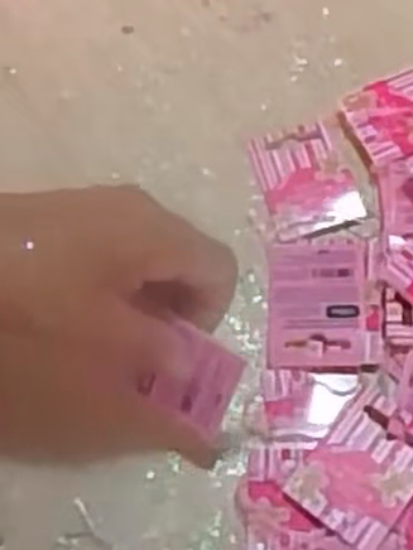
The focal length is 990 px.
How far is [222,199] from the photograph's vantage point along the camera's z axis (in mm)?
512

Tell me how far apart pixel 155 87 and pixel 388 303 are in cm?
17.7

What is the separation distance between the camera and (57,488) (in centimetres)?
46.5

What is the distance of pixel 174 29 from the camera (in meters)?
0.56

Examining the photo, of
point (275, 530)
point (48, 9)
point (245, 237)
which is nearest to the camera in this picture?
point (275, 530)

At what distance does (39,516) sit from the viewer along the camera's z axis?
1.512 ft

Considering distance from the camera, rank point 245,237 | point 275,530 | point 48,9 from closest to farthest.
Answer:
1. point 275,530
2. point 245,237
3. point 48,9

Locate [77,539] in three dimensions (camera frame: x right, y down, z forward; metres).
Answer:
(-0.055, 0.113, 0.457)

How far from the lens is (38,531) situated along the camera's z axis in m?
0.46

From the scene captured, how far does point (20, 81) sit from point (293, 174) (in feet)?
0.53

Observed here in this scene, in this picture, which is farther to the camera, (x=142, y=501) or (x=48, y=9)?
(x=48, y=9)

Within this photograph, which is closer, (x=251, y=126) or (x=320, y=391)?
(x=320, y=391)

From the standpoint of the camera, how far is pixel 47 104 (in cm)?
54.0

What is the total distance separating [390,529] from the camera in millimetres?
438

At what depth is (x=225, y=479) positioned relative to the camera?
457 millimetres

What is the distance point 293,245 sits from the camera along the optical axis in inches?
19.64

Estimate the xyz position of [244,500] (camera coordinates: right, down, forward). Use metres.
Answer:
(0.017, 0.097, 0.453)

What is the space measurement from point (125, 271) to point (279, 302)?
0.12 m

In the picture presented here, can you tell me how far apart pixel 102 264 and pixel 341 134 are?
0.617 feet

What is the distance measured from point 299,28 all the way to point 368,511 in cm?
26.4

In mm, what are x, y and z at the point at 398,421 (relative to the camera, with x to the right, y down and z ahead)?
(86, 65, 456)

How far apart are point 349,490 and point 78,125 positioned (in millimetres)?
235
